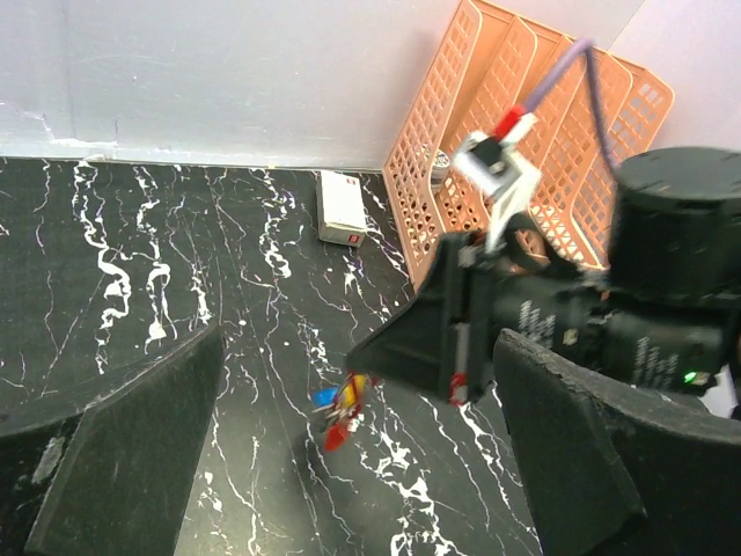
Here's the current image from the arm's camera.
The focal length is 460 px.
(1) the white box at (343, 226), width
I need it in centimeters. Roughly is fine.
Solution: ~6 cm
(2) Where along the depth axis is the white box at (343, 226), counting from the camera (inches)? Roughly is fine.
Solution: ~22 in
